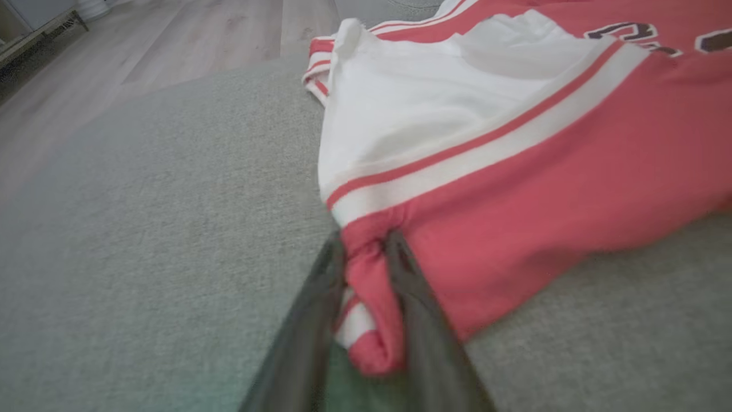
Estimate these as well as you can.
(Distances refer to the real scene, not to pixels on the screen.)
The segment joining the spot at (613, 345) and the spot at (322, 16) has a length of 1.601 metres.
The spot at (437, 269) has a depth from the camera of 0.086 metres.
The distance separating the spot at (442, 248) and the spot at (508, 62) is roughly 0.102 metres.
Looking through the camera, the spot at (521, 267) is about 0.082 metres away.
The spot at (322, 16) is at a depth of 1.300 metres.
